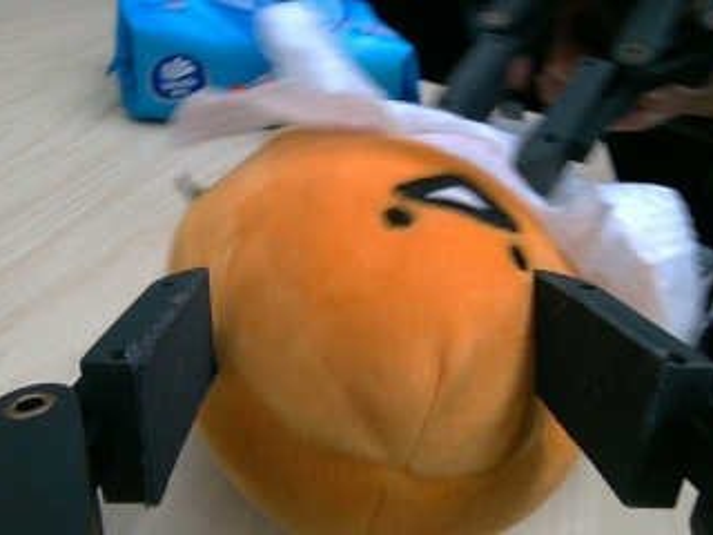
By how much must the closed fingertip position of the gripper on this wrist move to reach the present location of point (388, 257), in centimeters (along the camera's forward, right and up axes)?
(-2.9, 0.3, 0.9)

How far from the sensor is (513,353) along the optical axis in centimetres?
8.6

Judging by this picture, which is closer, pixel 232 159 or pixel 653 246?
pixel 653 246

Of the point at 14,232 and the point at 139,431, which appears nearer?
the point at 139,431

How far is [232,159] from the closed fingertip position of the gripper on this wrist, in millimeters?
210

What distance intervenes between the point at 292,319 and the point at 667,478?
2.23 inches

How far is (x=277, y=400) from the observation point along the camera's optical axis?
8.2 cm

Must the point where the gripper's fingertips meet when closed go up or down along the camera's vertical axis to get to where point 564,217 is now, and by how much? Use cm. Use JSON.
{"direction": "up", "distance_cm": 2.1}

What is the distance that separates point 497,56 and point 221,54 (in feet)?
0.619

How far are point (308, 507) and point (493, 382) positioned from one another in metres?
0.039

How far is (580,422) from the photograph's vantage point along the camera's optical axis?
7.6 centimetres

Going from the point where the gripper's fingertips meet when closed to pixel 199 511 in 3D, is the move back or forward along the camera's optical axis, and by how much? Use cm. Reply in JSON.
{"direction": "forward", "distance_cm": 2.5}

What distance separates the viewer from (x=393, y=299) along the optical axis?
0.081 metres

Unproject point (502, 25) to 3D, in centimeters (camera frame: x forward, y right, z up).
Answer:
(16.9, 5.0, 8.3)

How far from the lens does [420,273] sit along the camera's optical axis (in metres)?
0.084

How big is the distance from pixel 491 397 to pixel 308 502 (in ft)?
0.120

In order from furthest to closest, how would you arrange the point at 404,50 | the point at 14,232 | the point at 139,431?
the point at 404,50, the point at 14,232, the point at 139,431

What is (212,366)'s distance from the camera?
8.9cm

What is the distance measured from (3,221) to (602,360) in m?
0.244

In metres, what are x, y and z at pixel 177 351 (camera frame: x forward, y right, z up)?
(0.073, -0.028, -0.013)

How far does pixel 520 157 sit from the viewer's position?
0.443 feet

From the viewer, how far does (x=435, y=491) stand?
0.079 m

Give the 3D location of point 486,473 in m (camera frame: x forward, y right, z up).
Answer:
(0.083, 0.022, -0.035)

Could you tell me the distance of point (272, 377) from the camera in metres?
0.083

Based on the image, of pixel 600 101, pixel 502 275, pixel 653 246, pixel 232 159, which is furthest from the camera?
pixel 232 159

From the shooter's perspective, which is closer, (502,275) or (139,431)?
(139,431)

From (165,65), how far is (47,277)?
0.156 meters
